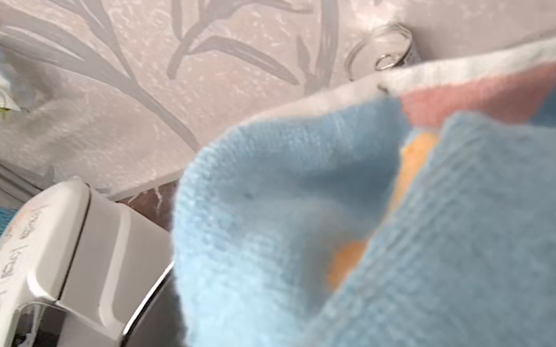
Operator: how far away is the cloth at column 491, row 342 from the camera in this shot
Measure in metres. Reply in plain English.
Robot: From the lens, the cloth at column 491, row 342 is about 0.05 m away.
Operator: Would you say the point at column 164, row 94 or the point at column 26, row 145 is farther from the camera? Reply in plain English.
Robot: For the point at column 164, row 94 versus the point at column 26, row 145, the deeper object is the point at column 26, row 145.
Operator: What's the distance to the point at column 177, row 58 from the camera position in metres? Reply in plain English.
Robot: Along the camera's viewing axis, the point at column 177, row 58 is 0.59 m out.
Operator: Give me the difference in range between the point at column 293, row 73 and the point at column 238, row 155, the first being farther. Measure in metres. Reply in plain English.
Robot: With the point at column 238, row 155 set to zero depth, the point at column 293, row 73 sits at 0.49 m.
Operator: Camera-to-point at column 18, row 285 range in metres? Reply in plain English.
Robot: The camera sees the point at column 18, row 285 at a depth of 0.28 m.
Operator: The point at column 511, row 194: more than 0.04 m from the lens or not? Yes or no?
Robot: Yes
